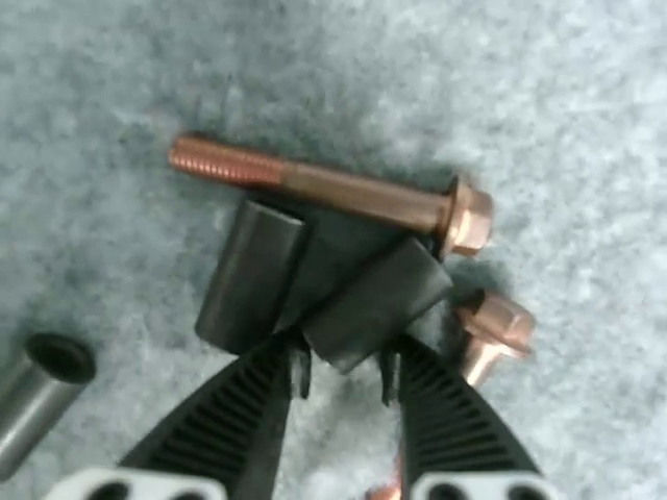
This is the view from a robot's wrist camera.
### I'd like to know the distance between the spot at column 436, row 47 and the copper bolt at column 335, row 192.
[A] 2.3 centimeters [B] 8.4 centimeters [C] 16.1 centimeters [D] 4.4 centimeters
[D]

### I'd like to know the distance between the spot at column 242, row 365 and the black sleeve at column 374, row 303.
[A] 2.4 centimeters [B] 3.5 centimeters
[B]

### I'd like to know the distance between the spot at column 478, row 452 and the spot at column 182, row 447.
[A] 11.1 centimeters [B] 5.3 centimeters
[B]

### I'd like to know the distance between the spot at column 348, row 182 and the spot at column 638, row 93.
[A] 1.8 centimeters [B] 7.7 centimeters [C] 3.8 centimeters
[B]

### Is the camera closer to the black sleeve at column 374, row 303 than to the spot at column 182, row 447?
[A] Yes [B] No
[B]

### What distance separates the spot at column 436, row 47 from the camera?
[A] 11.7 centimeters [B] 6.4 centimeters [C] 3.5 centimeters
[A]

